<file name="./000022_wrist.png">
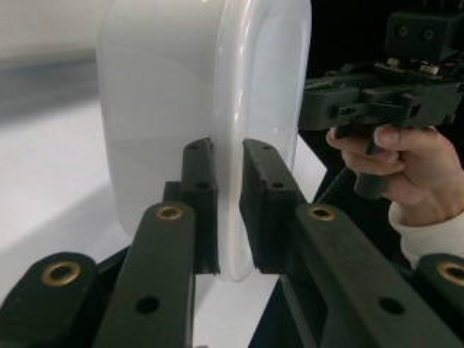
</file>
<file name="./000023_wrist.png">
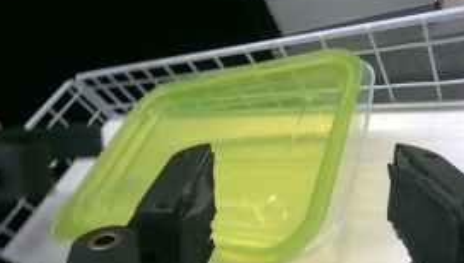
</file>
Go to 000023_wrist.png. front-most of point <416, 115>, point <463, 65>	point <416, 115>
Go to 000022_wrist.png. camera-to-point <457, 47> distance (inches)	9.0
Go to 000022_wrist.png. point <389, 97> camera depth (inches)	8.2
